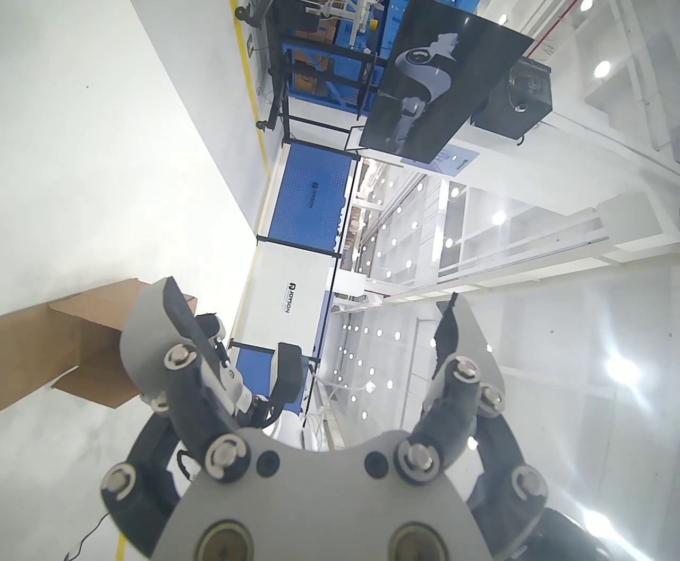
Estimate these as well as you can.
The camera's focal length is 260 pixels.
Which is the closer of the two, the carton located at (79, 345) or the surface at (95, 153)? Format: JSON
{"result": "surface at (95, 153)"}
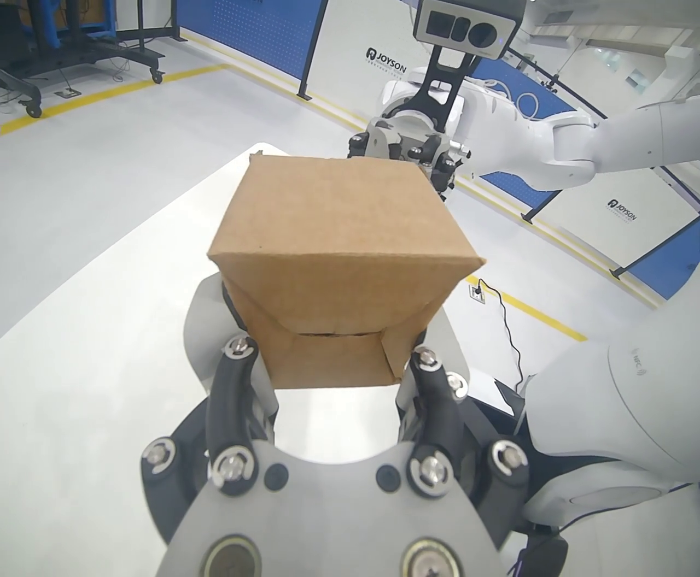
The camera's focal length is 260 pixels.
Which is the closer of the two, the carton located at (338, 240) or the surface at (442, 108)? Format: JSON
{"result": "carton located at (338, 240)"}
